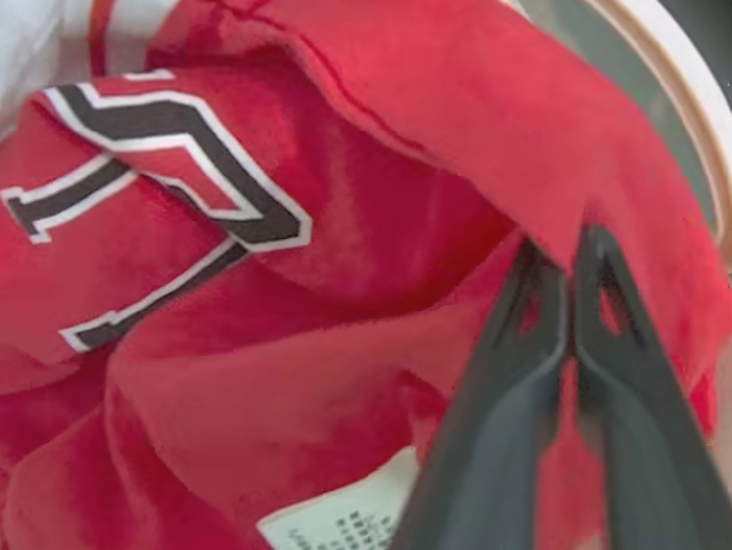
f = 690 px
Query: distance camera pixel (14, 419)
Options: 191 mm | 772 mm | 384 mm
Result: 191 mm
Query: From the viewpoint of this shot, is pixel (367, 252) under 300 mm away?
Options: Yes | No
Result: Yes
Query: Tell me if pixel (558, 104) is farther away than pixel (239, 2).
Options: No | Yes
Result: No
Query: What depth would a depth sensor at the camera report for pixel (207, 504)?
Options: 161 mm | 79 mm
Result: 161 mm
Query: What depth would a depth sensor at the camera report for pixel (247, 383)?
Options: 138 mm | 250 mm
Result: 138 mm
Query: Quick check: how far is pixel (558, 104) from pixel (239, 2)?
Options: 442 mm | 124 mm | 234 mm | 66 mm
Result: 66 mm
Query: Range to pixel (521, 54)?
Options: 117 mm | 223 mm
Result: 117 mm
Query: Based on this photo, what's the distance between pixel (247, 383) and pixel (207, 504)?
Options: 38 mm | 18 mm | 8 mm | 4 mm
Result: 38 mm
